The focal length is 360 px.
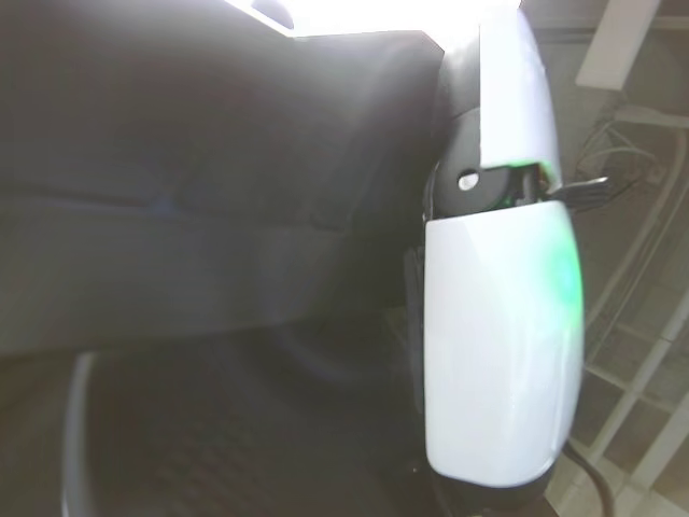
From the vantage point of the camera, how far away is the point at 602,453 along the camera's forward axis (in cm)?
209.9

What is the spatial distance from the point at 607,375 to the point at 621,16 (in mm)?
1768

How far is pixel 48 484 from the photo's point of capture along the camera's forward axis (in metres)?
0.402

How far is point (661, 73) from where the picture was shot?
1.517 meters

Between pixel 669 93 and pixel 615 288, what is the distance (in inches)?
37.47

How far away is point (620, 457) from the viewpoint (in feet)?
6.659

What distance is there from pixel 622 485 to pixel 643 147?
188.1 centimetres

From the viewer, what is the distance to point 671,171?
64.51 inches

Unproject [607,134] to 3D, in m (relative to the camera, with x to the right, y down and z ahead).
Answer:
(1.205, -0.719, 1.677)

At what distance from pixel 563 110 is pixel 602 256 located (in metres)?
0.781

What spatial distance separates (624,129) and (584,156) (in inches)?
7.72

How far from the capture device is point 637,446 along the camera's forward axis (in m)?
1.966

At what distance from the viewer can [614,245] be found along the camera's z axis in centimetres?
184.3

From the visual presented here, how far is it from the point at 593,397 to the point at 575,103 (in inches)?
64.29

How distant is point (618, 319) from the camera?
6.453 feet

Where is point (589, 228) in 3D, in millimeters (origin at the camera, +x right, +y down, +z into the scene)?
(1224, -291, 1855)

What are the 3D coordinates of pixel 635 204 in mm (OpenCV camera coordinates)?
(1391, -399, 1743)

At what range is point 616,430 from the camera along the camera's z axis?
2031mm
